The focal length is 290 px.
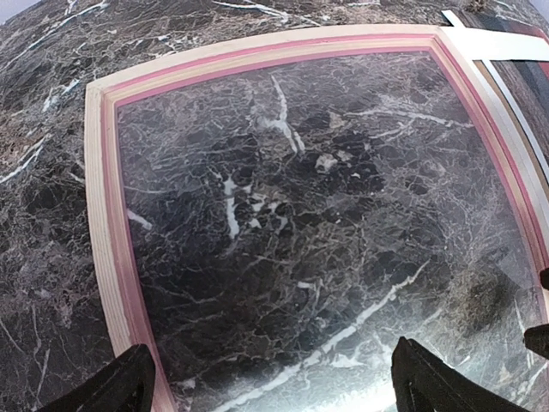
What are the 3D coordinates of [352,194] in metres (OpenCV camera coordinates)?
(0.057, -0.008, 0.190)

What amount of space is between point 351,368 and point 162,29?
31.4 centimetres

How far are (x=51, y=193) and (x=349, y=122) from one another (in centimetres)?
23.2

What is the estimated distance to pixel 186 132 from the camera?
0.20 m

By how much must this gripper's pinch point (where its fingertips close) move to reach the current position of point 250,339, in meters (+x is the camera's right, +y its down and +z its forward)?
(-0.013, 0.024, 0.070)

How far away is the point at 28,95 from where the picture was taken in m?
0.21

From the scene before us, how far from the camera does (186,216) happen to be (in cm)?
18.2

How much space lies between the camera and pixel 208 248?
0.18 meters

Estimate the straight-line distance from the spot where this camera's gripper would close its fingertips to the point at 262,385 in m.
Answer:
0.08

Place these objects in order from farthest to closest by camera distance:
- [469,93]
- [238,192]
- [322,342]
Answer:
[469,93] > [238,192] > [322,342]

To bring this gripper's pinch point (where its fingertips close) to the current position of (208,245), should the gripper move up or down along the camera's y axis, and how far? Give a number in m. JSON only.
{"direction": "up", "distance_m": 0.031}

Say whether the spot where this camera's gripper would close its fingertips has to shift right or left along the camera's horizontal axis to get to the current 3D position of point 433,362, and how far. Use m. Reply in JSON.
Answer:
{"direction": "right", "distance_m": 0.047}

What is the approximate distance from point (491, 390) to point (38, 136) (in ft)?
1.40

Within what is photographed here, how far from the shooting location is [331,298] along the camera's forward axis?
170 millimetres

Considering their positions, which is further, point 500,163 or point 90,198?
point 500,163

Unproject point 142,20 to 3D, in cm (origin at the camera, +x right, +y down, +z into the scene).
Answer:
(-12.5, -18.7, 23.6)

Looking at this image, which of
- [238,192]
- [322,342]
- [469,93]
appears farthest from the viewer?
[469,93]

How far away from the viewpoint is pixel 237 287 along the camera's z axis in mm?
171

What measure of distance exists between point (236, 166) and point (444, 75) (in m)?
0.22

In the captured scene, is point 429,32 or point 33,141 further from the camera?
point 429,32

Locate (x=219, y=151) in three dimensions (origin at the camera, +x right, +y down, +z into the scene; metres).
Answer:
(-0.032, -0.038, 0.196)

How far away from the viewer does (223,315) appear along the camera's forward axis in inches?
6.53

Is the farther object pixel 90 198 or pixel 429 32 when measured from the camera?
pixel 429 32

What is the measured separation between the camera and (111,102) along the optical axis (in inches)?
7.56

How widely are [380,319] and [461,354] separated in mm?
76

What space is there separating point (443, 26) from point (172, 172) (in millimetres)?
332

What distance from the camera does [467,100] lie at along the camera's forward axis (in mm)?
217
